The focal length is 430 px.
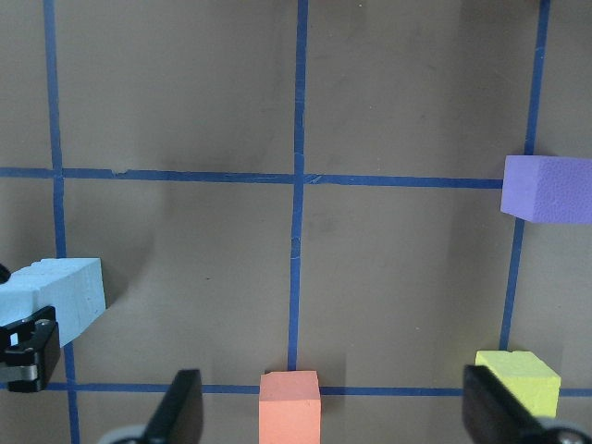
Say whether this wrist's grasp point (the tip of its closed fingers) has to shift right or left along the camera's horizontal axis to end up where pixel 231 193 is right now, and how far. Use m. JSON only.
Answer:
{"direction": "left", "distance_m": 0.080}

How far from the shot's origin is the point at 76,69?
41.9 centimetres

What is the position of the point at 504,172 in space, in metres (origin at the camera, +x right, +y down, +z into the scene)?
(0.215, -0.051, 0.447)

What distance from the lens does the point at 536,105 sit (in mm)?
436

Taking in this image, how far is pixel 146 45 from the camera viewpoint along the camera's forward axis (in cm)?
41.7

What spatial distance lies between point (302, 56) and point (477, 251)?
0.27 m

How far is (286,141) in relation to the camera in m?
0.44

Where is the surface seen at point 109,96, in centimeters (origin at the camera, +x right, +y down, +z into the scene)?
(-18.6, -12.4, 42.4)

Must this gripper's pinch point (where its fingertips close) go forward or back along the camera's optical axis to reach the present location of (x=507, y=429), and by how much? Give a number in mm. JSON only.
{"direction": "back", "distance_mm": 47}

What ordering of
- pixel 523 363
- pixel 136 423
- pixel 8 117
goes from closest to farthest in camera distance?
pixel 8 117 < pixel 523 363 < pixel 136 423

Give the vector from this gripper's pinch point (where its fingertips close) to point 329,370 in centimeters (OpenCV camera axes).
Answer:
(2.4, 10.9, 32.3)

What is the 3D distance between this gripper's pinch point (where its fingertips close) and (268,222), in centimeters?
29.9

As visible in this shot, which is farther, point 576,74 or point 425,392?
point 425,392

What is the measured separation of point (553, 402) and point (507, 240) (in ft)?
0.55

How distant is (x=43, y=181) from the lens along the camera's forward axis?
0.44 m

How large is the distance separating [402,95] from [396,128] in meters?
0.03

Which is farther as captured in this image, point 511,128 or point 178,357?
point 178,357

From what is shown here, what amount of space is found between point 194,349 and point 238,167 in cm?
20.6

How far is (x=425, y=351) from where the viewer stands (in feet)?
1.58

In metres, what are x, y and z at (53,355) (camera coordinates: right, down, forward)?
(-0.178, 0.097, 0.313)

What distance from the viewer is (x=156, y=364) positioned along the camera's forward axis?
1.564ft

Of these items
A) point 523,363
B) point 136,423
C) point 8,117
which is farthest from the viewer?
point 136,423

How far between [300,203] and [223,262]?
103 mm

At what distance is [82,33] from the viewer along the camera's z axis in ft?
1.35

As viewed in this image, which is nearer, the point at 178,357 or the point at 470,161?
the point at 470,161

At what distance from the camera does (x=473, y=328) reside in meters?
0.48

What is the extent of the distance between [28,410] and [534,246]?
0.59m
